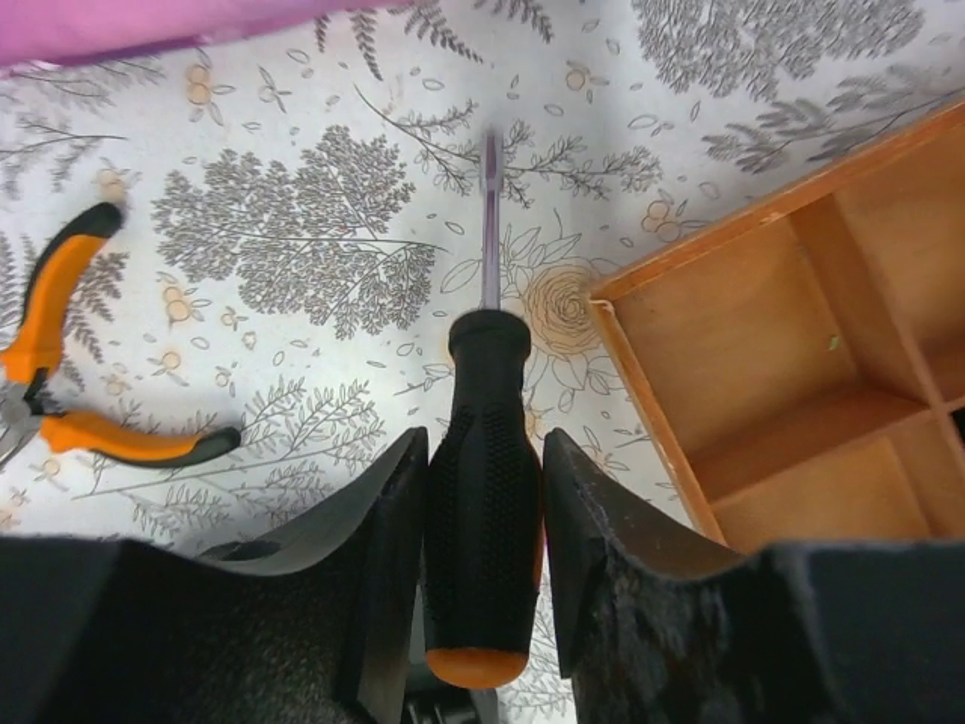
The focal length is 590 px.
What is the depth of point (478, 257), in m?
0.252
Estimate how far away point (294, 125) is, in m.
0.252
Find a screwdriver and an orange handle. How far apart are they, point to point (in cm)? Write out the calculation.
Screwdriver: at (484, 521), depth: about 12.9 cm
Orange handle: at (76, 430), depth: about 26.4 cm
Gap across the image: about 18.6 cm
Depth gap = 26.4 - 12.9 = 13.5 cm
Total distance = sqrt(gap across the image^2 + depth gap^2) = sqrt(18.6^2 + 13.5^2) = 23.0 cm
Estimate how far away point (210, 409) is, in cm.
27.6
